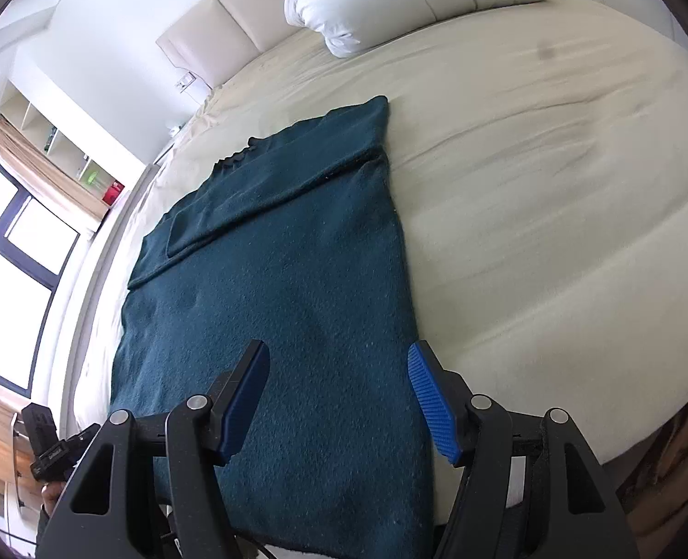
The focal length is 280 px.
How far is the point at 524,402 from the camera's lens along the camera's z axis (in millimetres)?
121

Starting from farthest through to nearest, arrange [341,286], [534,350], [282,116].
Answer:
1. [282,116]
2. [341,286]
3. [534,350]

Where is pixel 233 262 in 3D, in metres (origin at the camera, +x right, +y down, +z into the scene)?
(-0.131, -0.019, 0.319)

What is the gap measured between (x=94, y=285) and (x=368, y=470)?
5.077 ft

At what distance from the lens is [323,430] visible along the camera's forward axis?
0.563 ft

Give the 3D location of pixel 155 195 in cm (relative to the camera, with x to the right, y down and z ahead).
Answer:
(-52.0, -23.2, 63.7)

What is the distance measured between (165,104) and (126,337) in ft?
6.96

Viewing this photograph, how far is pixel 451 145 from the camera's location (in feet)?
0.76

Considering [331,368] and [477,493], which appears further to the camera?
[331,368]

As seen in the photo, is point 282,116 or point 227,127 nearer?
point 282,116

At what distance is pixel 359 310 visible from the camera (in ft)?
0.68

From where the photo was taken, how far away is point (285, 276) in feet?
0.86

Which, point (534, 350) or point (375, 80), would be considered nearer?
point (534, 350)

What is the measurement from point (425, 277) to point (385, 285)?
0.100 feet

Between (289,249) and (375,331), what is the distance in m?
0.14

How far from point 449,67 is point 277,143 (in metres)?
0.28

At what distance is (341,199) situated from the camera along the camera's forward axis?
272mm

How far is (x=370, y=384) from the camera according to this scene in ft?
0.57

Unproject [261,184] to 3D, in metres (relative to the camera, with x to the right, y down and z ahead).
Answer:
(-0.110, -0.127, 0.353)

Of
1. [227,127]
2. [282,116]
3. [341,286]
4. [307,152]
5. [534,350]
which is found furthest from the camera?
[227,127]

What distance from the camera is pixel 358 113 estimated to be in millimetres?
330

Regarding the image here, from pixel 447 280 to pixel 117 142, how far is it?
233.9 centimetres

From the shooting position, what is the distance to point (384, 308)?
196mm
